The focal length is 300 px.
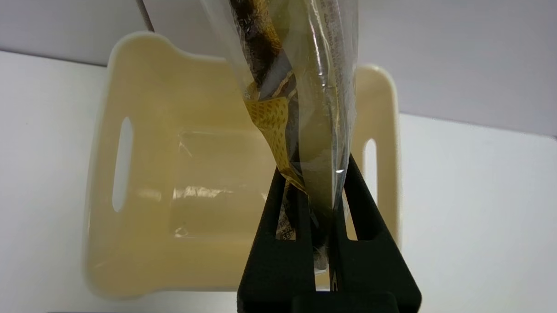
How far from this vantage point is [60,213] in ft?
0.709

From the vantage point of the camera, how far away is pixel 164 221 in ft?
0.714

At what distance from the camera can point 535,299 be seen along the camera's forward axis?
275 mm

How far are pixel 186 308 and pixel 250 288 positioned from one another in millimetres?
182

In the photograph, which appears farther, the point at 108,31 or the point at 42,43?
the point at 42,43

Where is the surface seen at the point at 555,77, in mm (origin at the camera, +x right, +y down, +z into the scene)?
(187, -53, 195)

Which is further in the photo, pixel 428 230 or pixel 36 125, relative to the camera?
pixel 428 230

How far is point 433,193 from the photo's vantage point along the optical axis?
0.275 metres

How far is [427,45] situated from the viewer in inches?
6.78

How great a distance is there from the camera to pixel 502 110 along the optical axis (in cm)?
25.4

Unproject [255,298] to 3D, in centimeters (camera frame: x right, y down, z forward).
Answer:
(-0.5, 3.2, 6.7)

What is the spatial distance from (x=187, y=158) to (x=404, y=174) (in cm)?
19.2

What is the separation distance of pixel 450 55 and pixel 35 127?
0.957 feet

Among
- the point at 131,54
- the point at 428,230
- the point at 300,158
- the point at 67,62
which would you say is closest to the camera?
the point at 300,158

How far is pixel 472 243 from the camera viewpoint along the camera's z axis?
0.896 ft

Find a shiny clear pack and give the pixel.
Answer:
(302,93)

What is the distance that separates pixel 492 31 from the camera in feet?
0.507

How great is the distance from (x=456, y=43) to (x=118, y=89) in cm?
17.9
